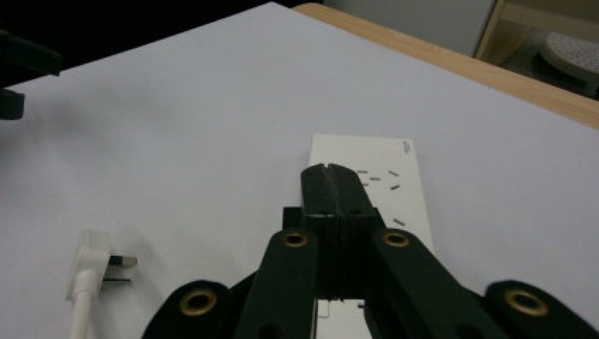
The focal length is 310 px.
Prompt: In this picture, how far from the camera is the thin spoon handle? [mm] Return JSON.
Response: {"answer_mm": null}

Prompt: Please estimate how far the spot at (249, 158) lies from the spot at (482, 67). [mm] Return JSON.
Response: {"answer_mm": 353}

